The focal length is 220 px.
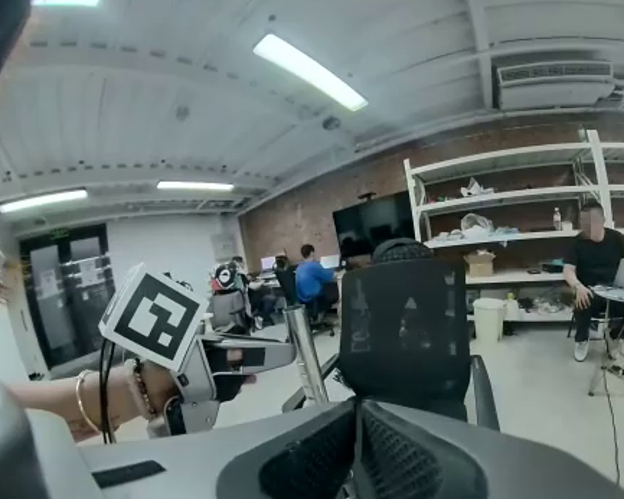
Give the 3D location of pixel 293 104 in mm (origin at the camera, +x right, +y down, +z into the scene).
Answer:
(-280, -1766, 2565)

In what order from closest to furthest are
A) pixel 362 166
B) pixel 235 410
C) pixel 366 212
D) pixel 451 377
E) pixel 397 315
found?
pixel 451 377
pixel 397 315
pixel 235 410
pixel 366 212
pixel 362 166

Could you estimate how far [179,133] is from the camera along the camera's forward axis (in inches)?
107.99

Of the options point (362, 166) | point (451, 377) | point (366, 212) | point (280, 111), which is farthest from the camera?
point (362, 166)

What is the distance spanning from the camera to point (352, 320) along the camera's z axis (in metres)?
0.826

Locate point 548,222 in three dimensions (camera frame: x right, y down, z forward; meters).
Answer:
(2.778, -0.501, 1.743)

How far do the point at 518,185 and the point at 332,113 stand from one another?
2.578m

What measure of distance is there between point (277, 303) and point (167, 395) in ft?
13.443

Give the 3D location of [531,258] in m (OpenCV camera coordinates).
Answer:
(2.598, -0.025, 1.846)

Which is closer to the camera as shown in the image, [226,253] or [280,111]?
[280,111]

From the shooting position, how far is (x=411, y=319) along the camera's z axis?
707 mm

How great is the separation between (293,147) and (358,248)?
2071 millimetres

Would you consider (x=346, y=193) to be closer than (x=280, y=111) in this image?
No

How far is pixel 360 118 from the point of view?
302.5cm

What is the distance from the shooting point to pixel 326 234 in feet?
13.450

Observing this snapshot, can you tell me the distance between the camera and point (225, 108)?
2516mm

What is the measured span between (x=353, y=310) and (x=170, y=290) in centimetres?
75.6

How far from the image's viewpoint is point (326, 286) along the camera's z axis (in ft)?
9.954

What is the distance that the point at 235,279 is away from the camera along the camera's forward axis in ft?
8.501

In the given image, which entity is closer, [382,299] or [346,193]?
[382,299]

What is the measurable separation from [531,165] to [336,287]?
309.1 cm

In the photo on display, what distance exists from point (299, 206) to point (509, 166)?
3.653 meters

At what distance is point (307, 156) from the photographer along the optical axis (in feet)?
13.523
